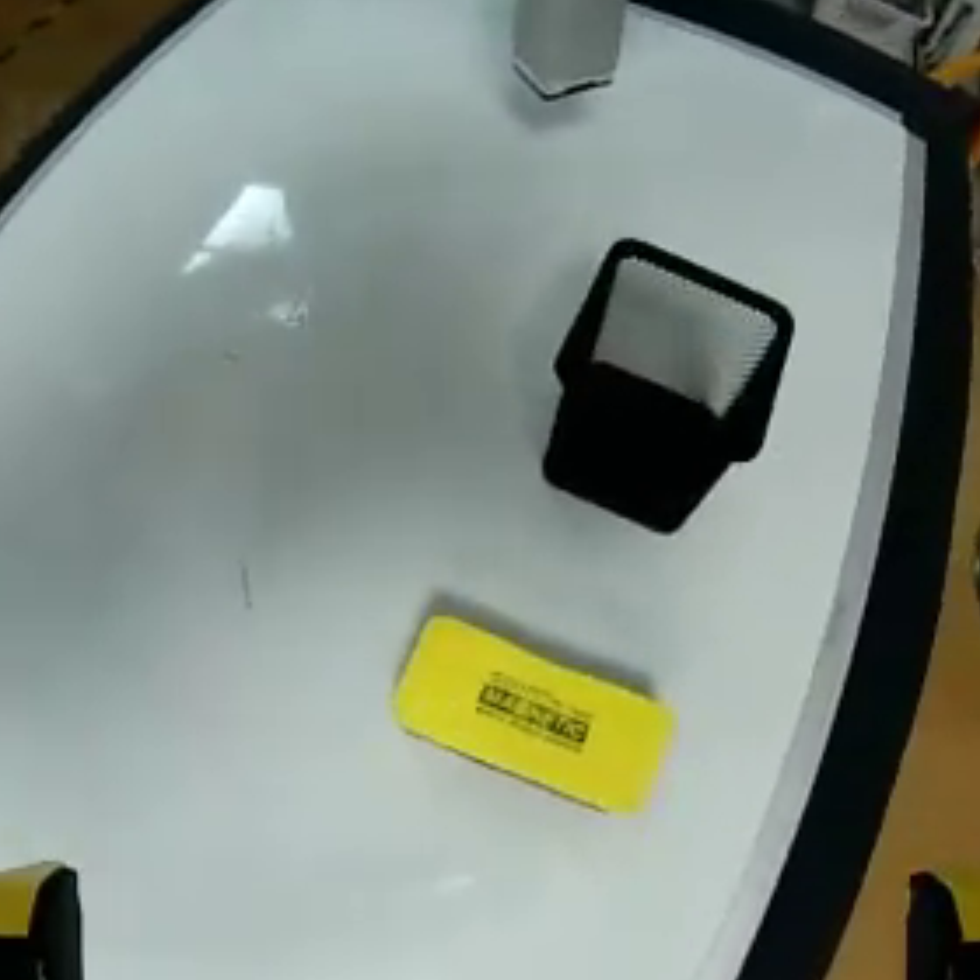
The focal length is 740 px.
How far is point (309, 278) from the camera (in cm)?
37.6
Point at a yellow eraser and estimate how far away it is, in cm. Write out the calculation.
Pixel: (582, 736)
Endpoints: (406, 664), (659, 769)
Span in pixels = sqrt((659 - 406)**2 + (769 - 664)**2) = 274 px
Actual span ~ 11.0 cm
Depth = focal length * actual span / span in pixels = 740 * 11.0 / 274 = 29.7 cm
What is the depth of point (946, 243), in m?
0.414
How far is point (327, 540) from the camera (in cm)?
33.5
